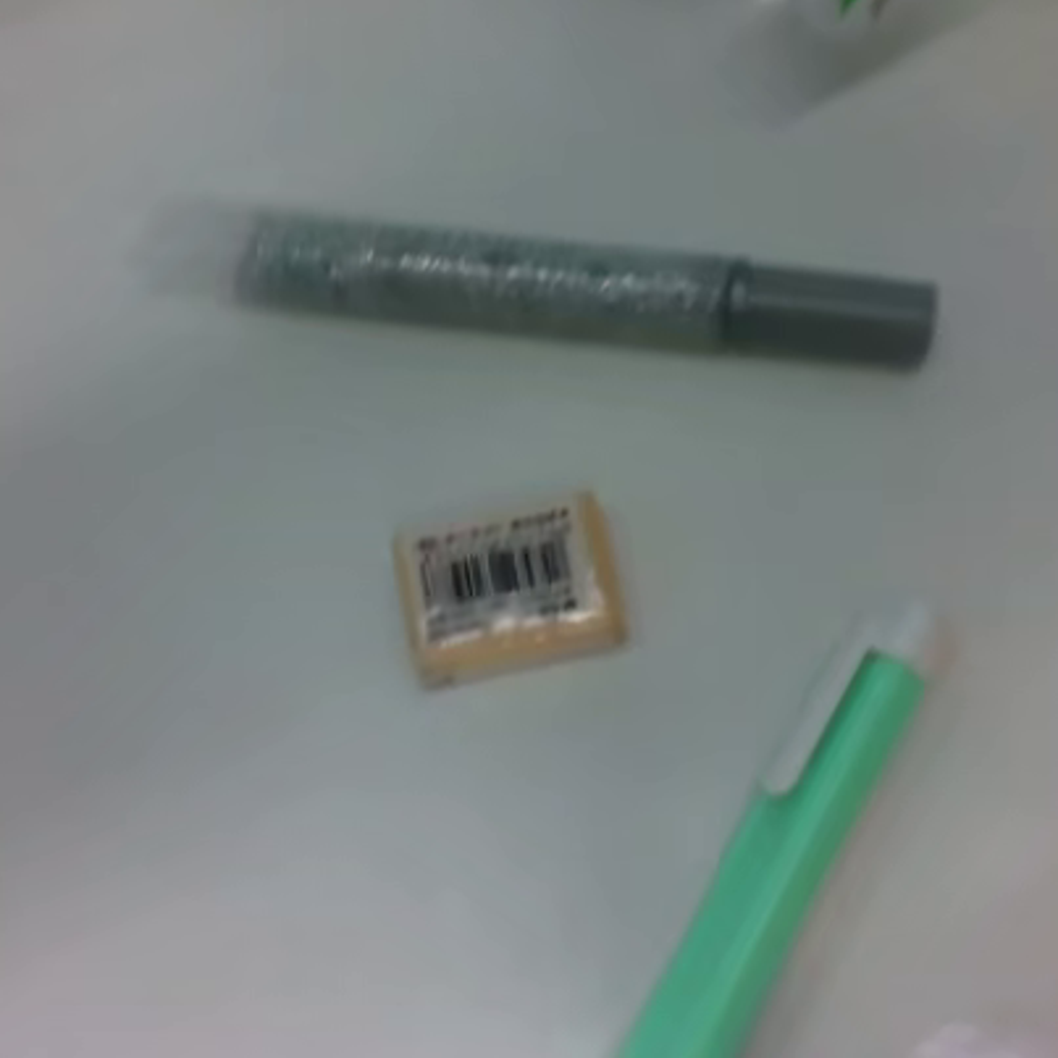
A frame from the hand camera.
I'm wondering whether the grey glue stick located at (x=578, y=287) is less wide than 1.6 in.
yep
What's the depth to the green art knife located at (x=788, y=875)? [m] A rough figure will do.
Somewhere near 0.22 m.
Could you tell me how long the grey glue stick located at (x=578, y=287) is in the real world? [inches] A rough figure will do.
Roughly 5 in at its longest.
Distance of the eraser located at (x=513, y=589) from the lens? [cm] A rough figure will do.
Roughly 23 cm from the viewpoint.
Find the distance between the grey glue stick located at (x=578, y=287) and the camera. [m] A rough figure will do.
0.25 m or so.
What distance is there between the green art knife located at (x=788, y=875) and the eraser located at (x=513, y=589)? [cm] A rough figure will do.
~6 cm
